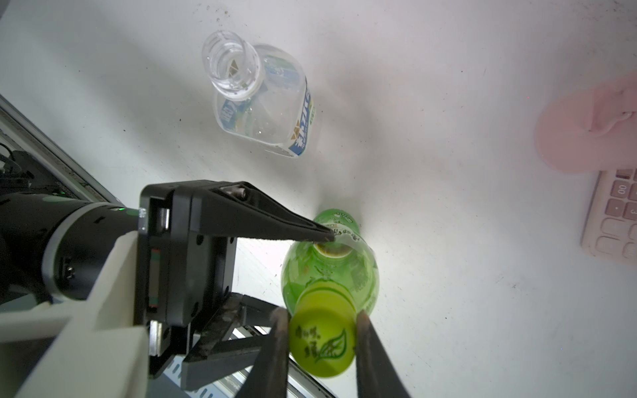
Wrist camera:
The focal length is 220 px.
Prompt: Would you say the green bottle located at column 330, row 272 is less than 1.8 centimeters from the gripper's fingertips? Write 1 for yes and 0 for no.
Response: 0

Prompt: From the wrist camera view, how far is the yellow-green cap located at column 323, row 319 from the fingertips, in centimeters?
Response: 0.8 centimeters.

